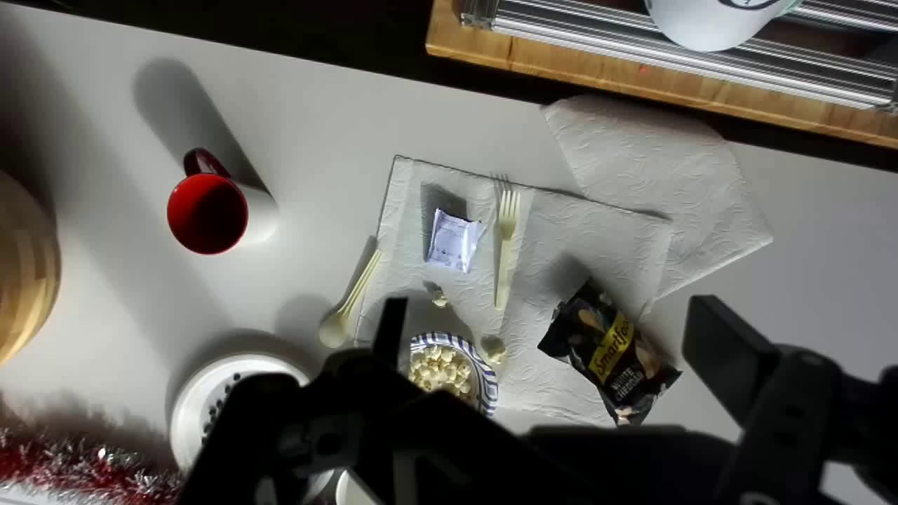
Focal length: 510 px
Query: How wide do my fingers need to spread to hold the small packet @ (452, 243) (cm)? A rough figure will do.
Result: 6
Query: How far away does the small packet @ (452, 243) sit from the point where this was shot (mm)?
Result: 645
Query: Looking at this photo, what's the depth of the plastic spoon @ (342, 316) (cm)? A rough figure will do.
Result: 67
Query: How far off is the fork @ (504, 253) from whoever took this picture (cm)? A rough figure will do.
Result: 65
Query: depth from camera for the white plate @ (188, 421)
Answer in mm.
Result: 669
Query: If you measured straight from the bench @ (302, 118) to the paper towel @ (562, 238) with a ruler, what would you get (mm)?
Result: 365
